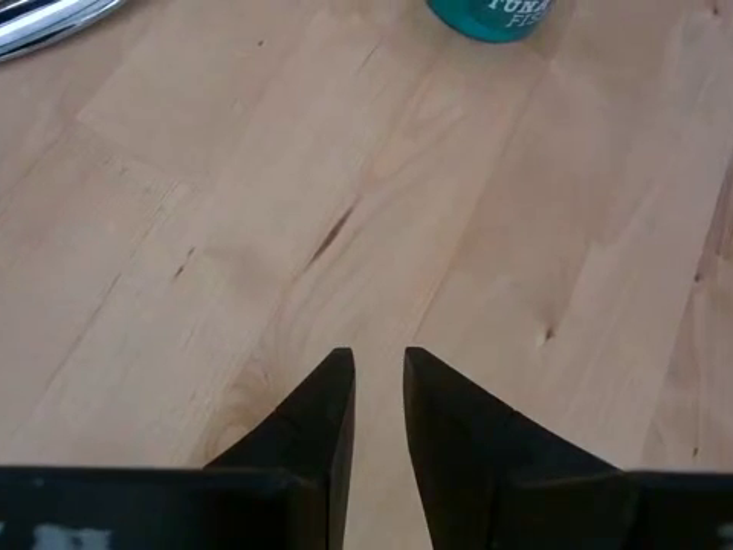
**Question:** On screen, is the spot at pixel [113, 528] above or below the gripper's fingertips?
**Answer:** Below.

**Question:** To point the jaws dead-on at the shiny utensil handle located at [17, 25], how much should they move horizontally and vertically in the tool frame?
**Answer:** 11.7 cm to the left, 8.0 cm up.

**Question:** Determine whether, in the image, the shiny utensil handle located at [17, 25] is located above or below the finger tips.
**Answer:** Above.

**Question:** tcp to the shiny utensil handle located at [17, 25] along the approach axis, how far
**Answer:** ~8.9 cm.

